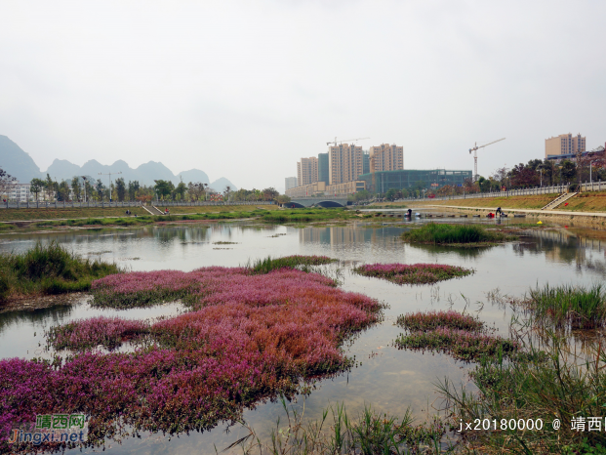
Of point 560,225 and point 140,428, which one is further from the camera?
point 560,225

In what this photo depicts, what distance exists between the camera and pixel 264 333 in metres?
8.31

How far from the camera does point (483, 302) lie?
12.2m

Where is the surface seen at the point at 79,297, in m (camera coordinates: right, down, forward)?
(-8.57, 2.69, 14.25)

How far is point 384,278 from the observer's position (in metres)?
16.6

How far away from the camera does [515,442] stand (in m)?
4.10

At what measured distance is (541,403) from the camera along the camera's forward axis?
4.46m

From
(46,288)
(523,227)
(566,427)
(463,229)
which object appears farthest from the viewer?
(523,227)

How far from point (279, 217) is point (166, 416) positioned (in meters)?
68.0

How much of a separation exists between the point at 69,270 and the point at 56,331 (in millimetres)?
7400

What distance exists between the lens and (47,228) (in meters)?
55.9

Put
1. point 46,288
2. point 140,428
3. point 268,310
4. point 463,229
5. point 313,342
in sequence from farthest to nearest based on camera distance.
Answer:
point 463,229, point 46,288, point 268,310, point 313,342, point 140,428

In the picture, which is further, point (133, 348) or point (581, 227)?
point (581, 227)

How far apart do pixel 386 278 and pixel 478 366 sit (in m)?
9.31

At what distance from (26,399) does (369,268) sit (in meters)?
14.7

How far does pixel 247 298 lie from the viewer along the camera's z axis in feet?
38.9

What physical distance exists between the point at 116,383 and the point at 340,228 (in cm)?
4203

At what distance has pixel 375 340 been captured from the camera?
9111 mm

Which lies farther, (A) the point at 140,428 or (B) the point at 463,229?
(B) the point at 463,229

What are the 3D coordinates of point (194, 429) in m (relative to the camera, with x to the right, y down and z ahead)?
(-1.64, 3.07, 5.57)

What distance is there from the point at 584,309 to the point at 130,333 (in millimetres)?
12121

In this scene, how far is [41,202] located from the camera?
7815 cm

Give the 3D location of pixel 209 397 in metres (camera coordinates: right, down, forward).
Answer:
(-1.55, 2.83, 6.08)
